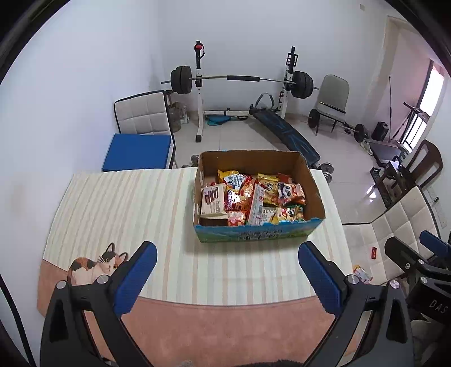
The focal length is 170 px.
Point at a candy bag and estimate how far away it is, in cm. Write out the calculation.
Location: (290, 192)
Edge pixels: (291, 183), (291, 203)
Span in pixels = 203 − 183 = 20 px
Physical span ≈ 5.6 cm
Distance from the camera = focal length × physical span ÷ span in pixels = 170 × 5.6 ÷ 20 = 47.6 cm
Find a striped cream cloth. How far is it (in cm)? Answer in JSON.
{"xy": [124, 208], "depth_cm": 51.7}
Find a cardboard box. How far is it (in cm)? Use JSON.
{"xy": [249, 162], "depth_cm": 54.5}
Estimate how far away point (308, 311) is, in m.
0.33
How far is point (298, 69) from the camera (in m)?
1.49
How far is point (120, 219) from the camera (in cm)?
49.1
